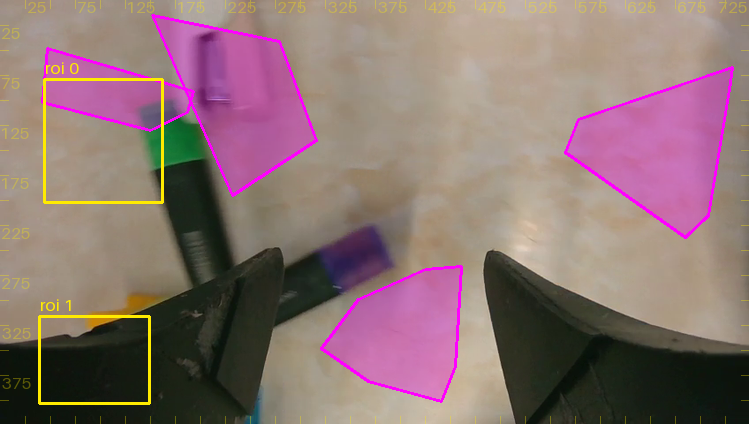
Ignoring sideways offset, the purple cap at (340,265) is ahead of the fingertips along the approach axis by 2.3 cm.
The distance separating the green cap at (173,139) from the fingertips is 12.3 cm.
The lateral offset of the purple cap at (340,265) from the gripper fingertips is 2.1 cm left.
